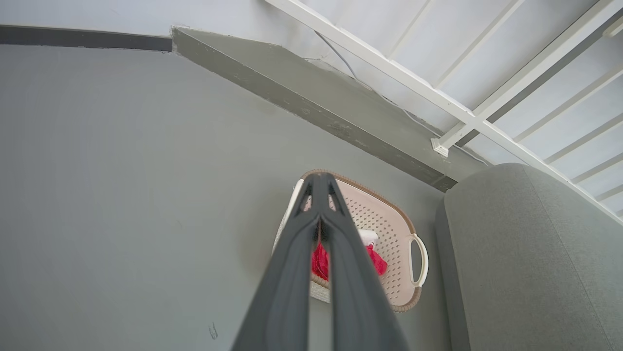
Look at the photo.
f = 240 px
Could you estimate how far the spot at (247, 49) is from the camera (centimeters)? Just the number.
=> 73.0
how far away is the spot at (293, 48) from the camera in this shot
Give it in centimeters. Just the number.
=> 87.8
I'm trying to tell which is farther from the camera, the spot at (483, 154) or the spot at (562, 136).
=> spot at (483, 154)
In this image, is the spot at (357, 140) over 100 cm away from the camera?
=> No.
